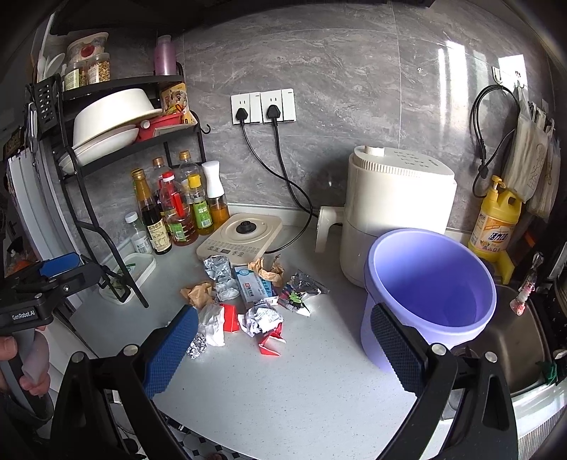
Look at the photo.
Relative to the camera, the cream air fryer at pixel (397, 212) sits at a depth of 0.30 m.
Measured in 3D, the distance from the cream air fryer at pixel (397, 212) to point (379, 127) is 0.27 m.
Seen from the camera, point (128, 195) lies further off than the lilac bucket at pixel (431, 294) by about 0.21 m.
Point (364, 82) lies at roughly 0.38 m from the camera.
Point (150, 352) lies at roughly 0.06 m from the camera.
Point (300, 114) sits 0.47 m from the camera.
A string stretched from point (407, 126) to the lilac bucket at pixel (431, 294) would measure 0.38 m.
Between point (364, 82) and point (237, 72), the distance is 0.33 m.
